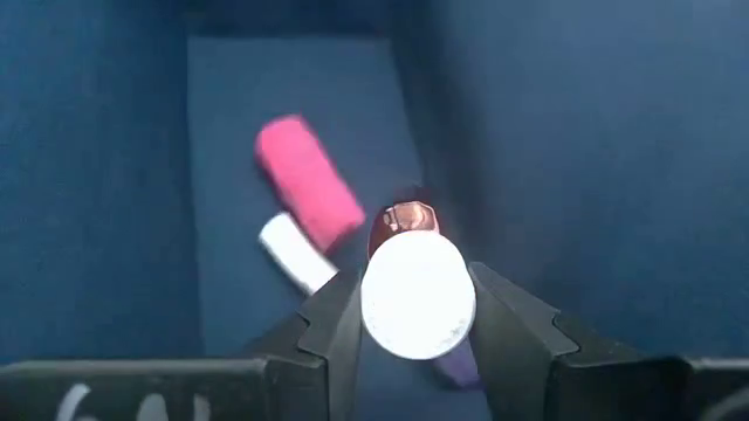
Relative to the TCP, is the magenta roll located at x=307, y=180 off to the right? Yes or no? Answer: No
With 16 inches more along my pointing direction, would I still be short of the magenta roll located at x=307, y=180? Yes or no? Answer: No
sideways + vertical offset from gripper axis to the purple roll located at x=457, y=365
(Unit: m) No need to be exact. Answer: Right 0.04 meters, down 0.13 meters
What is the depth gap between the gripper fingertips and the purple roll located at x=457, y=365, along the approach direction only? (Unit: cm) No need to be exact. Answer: 11 centimeters
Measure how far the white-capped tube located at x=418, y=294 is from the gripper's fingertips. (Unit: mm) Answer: 22 millimeters
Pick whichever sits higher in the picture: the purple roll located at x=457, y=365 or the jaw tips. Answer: The jaw tips
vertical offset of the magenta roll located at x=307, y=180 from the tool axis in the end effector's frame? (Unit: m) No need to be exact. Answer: Down 0.02 meters
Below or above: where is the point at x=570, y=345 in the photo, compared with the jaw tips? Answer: Below
